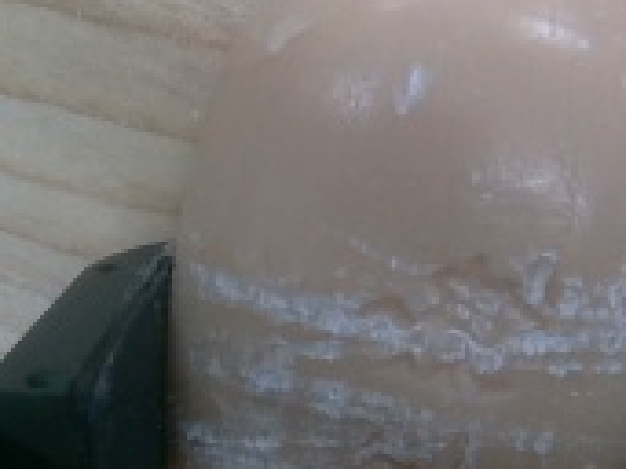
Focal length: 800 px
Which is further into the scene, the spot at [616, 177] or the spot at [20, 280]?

Of the spot at [616, 177] and the spot at [20, 280], the more remote from the camera is the spot at [20, 280].

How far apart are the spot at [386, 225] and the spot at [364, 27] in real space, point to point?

Measured in 3D, the distance from the spot at [386, 225] to the spot at [364, 27] is 0.018 m.

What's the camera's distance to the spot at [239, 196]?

Along the camera's viewing axis, the spot at [239, 196] is 0.078 m out.

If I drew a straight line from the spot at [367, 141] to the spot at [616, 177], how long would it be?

The actual distance between the spot at [367, 141] and the spot at [616, 177] is close to 0.023 m.

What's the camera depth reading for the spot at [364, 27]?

From the viewpoint of this photo, the spot at [364, 27] is 0.074 m away.

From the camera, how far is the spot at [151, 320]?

Measured from the camera, the spot at [151, 320] is 0.081 m away.

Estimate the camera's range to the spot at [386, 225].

The camera sees the spot at [386, 225] at a depth of 0.073 m.

